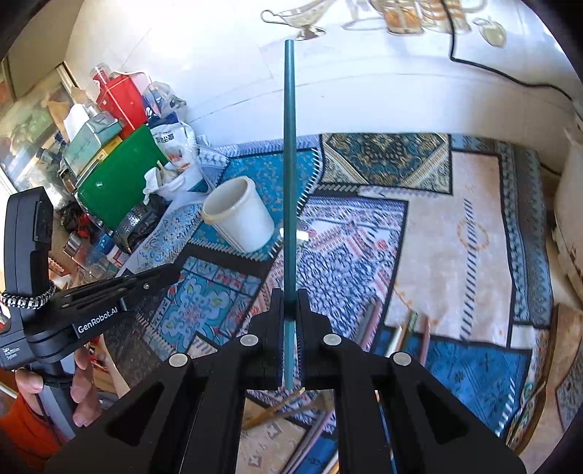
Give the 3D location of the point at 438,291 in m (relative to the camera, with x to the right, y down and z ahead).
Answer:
(0.178, 0.058, 0.213)

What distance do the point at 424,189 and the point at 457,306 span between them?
0.650 ft

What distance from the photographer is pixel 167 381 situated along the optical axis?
53 mm

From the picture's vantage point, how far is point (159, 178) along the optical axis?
0.500m

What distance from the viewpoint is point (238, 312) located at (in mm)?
302

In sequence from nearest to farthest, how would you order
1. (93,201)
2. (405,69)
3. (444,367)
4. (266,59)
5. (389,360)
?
1. (389,360)
2. (444,367)
3. (405,69)
4. (266,59)
5. (93,201)

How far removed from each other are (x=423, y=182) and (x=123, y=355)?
64.7 centimetres

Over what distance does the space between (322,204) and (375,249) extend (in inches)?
5.01

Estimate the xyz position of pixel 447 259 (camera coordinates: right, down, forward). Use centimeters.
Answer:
(20.4, 2.3, 22.8)

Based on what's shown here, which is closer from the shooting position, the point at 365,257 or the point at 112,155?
the point at 365,257

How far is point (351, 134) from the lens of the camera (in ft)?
1.172

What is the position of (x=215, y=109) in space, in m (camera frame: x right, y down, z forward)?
(-0.161, -0.306, 0.440)

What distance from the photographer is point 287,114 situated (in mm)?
94

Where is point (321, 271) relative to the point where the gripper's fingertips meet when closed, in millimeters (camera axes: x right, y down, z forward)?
(47, 3, 165)

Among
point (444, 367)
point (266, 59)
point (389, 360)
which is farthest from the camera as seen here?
point (266, 59)

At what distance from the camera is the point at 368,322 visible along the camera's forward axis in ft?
0.749

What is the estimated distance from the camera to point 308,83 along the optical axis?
31.5 cm

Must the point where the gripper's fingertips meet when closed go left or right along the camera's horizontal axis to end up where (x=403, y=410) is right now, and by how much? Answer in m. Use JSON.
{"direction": "right", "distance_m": 0.033}

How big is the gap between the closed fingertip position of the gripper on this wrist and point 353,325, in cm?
14.2

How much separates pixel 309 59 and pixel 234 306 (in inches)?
15.92

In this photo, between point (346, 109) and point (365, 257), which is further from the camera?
point (346, 109)

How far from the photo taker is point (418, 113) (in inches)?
10.53

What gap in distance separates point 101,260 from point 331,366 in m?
0.644

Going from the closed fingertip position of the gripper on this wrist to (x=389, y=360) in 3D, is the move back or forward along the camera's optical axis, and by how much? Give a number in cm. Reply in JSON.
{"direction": "back", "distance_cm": 6.4}

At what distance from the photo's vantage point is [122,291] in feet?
0.374

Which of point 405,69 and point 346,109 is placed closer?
point 405,69

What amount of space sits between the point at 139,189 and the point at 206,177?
0.248 m
